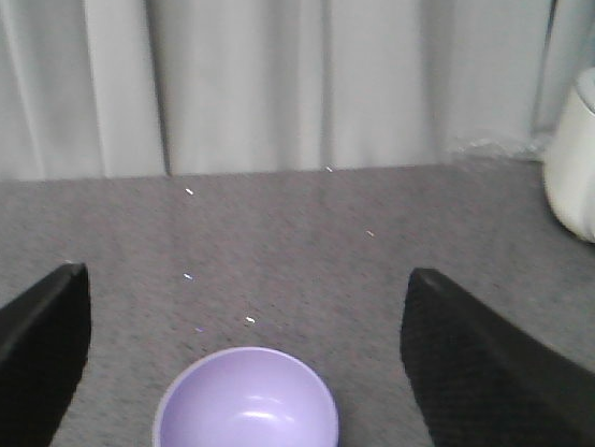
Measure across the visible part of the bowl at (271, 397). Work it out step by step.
True size ≈ 12.9 cm
Edges: (162, 397), (332, 397)
Size in pixels = 332 - 162 = 170 px
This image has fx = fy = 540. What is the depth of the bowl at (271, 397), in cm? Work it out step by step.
Distance from the camera = focal length × true size / size in pixels = 540 × 12.9 / 170 = 41.0 cm
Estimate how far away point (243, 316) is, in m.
0.559
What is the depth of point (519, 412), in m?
0.075
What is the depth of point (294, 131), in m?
0.804
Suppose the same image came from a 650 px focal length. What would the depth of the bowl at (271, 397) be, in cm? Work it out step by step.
Distance from the camera = focal length × true size / size in pixels = 650 × 12.9 / 170 = 49.3 cm
